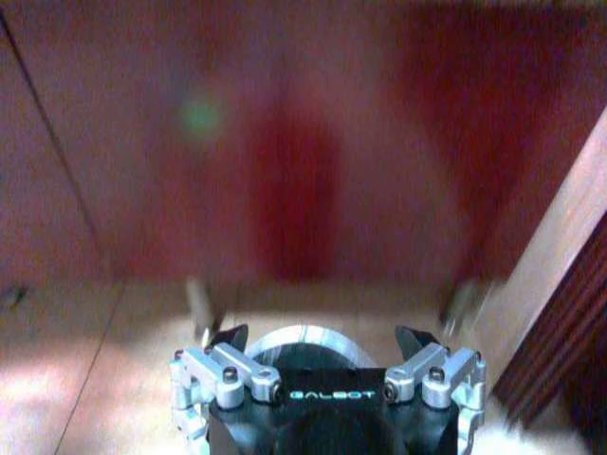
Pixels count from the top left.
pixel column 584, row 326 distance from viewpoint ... 47.1 centimetres
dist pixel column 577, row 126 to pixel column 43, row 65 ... 71.3 centimetres
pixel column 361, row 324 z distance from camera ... 75.1 centimetres
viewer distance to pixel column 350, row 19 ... 35.6 centimetres
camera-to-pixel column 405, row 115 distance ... 42.2 centimetres
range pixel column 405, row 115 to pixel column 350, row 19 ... 12.5 centimetres
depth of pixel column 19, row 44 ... 35.2 centimetres
